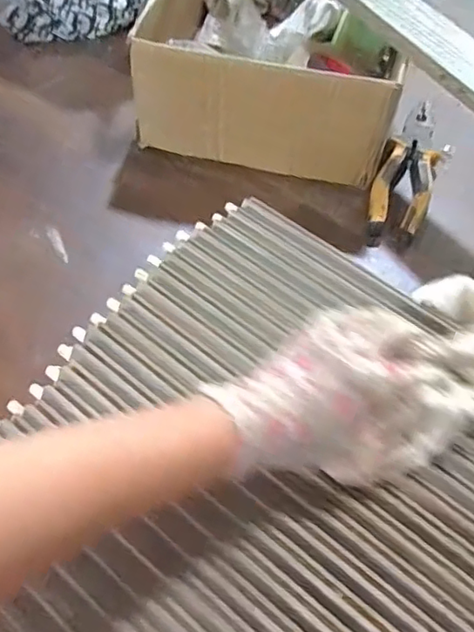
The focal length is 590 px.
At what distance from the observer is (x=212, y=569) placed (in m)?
0.362

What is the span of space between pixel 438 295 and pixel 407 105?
279 mm

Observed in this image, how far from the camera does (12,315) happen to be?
507mm

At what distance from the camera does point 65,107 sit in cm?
63.8

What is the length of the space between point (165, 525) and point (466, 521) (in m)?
0.191

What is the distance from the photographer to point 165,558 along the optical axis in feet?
1.182

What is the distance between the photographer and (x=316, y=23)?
0.629 metres

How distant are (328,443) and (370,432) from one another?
0.099 ft

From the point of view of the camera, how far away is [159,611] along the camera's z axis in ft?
1.148

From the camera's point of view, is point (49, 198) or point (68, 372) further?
point (49, 198)

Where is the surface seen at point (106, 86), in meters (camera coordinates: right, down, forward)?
(-0.146, -0.257, 0.662)

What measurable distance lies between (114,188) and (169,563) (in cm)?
36.3

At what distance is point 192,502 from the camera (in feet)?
1.206

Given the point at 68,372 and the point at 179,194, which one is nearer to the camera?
the point at 68,372

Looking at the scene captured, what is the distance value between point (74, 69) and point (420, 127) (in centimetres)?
39.5

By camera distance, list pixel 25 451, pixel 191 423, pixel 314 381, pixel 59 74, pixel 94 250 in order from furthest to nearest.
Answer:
1. pixel 59 74
2. pixel 94 250
3. pixel 314 381
4. pixel 191 423
5. pixel 25 451

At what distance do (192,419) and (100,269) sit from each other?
24.8cm

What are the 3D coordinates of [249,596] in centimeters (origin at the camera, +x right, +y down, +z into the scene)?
(0.8, 16.7, 35.9)

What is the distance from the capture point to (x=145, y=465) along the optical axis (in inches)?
12.46

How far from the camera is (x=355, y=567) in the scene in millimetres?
366

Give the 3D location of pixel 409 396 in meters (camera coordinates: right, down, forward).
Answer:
(0.113, 0.053, 0.391)

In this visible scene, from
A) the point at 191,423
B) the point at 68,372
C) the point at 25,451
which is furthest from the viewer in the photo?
the point at 68,372
